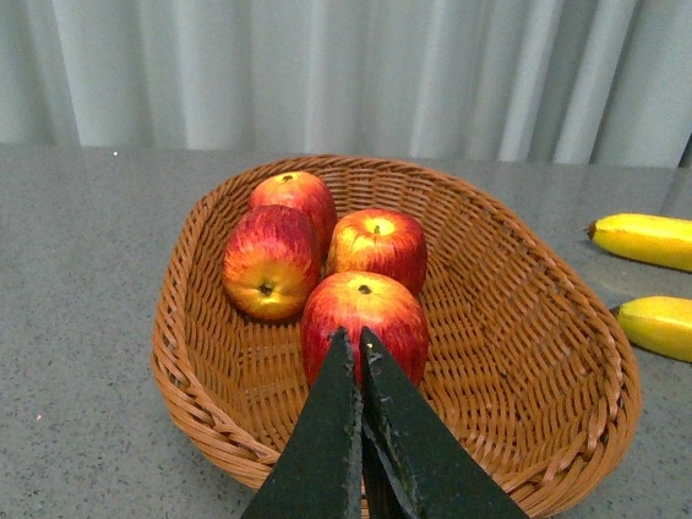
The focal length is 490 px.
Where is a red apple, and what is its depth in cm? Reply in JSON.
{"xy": [353, 299], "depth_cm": 24.6}
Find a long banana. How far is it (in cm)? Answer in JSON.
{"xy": [655, 322], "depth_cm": 31.6}
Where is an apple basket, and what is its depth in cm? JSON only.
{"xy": [533, 383], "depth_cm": 26.5}
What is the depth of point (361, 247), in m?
0.305
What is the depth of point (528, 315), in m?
0.295
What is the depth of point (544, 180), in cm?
59.3
